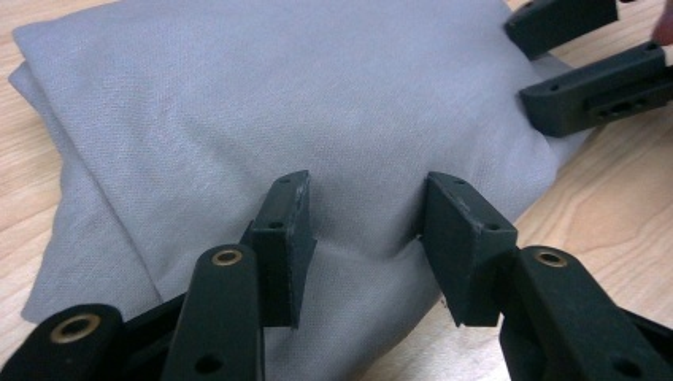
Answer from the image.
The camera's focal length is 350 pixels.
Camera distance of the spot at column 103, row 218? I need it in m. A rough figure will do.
0.09 meters.

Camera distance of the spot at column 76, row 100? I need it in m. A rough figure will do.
0.10 meters.

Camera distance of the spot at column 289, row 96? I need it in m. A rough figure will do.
0.10 meters.

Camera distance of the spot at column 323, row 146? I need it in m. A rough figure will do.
0.10 meters.

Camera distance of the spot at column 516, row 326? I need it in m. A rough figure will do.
0.06 meters.

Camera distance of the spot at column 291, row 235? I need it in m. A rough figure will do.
0.07 meters.

